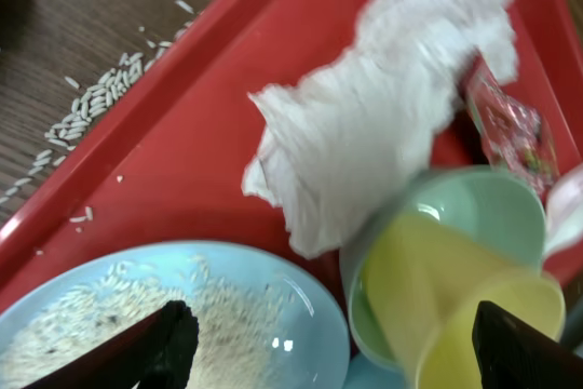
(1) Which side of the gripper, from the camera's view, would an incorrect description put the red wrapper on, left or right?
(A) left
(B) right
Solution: (A) left
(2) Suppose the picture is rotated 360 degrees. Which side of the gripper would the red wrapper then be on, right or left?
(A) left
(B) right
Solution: (B) right
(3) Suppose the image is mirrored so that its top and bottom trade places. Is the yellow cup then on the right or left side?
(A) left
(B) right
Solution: (B) right
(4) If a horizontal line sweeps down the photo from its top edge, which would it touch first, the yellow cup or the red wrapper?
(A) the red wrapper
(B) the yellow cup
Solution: (A) the red wrapper
